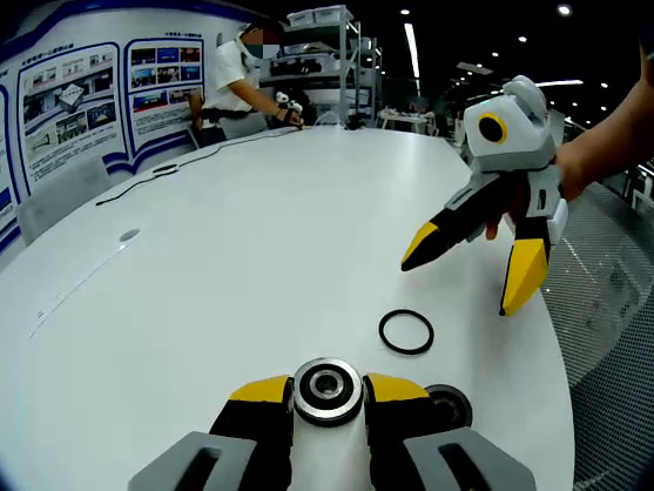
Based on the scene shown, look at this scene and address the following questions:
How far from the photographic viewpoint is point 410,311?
0.198 m

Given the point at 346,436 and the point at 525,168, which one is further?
the point at 525,168

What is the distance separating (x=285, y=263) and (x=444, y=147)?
1.072m

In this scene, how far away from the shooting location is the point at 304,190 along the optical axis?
1.457ft

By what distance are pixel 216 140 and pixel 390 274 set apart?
56.97 inches

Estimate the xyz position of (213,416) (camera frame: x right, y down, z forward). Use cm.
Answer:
(-7.3, 10.8, 11.9)

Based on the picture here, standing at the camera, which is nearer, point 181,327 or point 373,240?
point 181,327

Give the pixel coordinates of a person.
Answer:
(238, 72)

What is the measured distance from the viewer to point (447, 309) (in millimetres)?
199

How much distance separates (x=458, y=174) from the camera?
1.964 ft

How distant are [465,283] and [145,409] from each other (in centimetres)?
30.7

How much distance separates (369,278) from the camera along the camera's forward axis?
23.7 cm

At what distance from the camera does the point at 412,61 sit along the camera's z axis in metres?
3.958

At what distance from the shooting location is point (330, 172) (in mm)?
552

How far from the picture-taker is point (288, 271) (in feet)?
0.812

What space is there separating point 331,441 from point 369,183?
1.456 ft

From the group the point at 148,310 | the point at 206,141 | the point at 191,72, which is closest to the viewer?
the point at 148,310

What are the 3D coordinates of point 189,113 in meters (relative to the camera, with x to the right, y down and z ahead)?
(-1.375, -1.364, 1.984)
